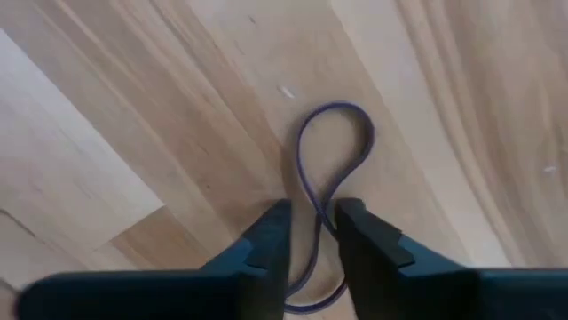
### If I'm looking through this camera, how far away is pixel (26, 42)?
8.8 centimeters

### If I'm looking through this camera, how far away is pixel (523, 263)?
11.3 centimeters

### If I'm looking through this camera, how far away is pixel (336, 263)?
11.5 centimeters

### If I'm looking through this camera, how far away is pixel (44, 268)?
12.1 centimeters

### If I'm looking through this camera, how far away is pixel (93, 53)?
8.8 centimeters

